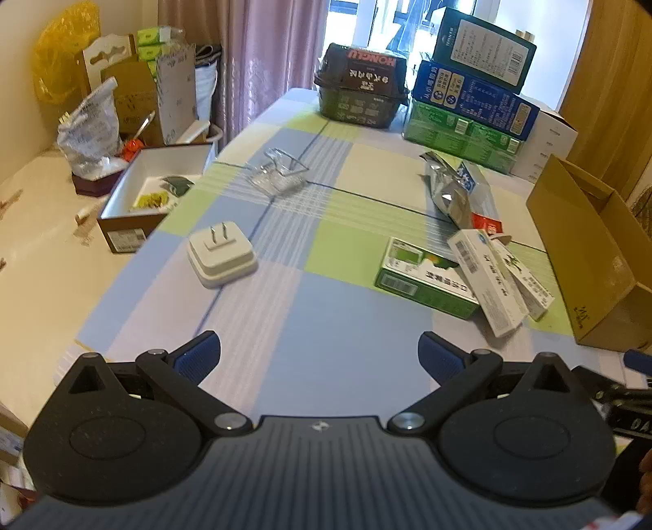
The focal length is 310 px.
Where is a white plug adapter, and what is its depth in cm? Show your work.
Pixel: (221, 254)
Endpoints: (191, 266), (249, 240)
Span in pixels = √((249 - 191)² + (266 - 240)²) = 64 px
Physical span ≈ 6.3 cm
Depth = focal length × physical span / span in pixels = 310 × 6.3 / 64 = 30.5 cm
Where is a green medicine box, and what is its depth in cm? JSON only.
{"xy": [423, 279], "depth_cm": 29.3}
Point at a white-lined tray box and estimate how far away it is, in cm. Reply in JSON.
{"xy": [154, 195], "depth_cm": 74.6}
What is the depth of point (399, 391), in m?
0.240
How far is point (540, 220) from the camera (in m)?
0.443
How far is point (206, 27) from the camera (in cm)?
121.6
